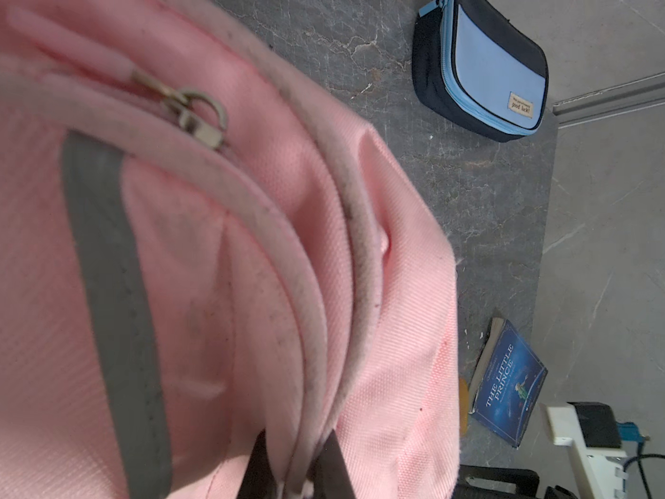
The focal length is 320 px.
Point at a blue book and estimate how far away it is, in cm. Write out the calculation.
Location: (507, 383)
Edges: (489, 427), (522, 338)
Apparent span = sqrt((522 - 489)^2 + (427 - 338)^2) = 95 px
Real span: about 14.6 cm
Distance from the camera = focal length * real span / apparent span = 320 * 14.6 / 95 = 49.2 cm
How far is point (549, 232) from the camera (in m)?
0.639
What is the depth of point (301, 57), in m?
0.278
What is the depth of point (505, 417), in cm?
53.0
